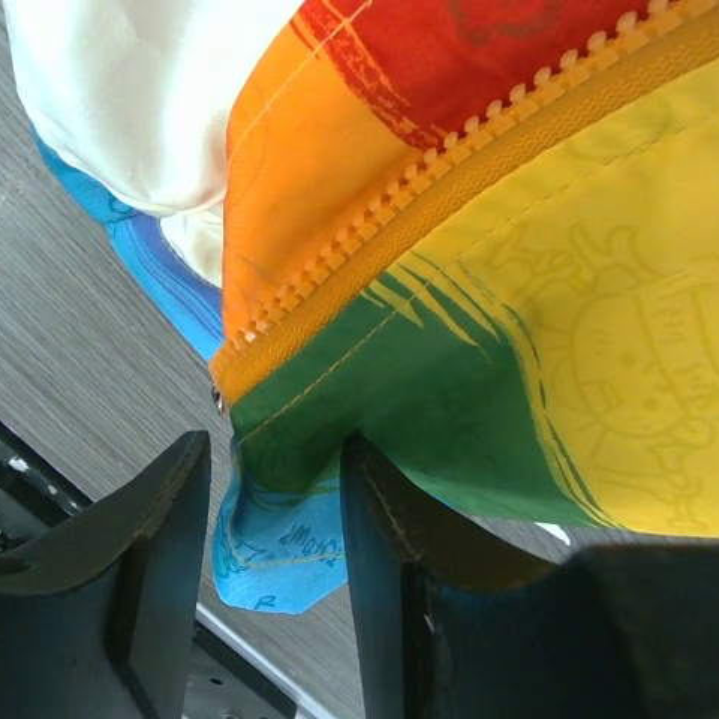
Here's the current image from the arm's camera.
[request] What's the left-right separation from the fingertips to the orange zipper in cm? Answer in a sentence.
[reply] For the fingers to line up with the orange zipper, the hand should shift 4.8 cm to the right.
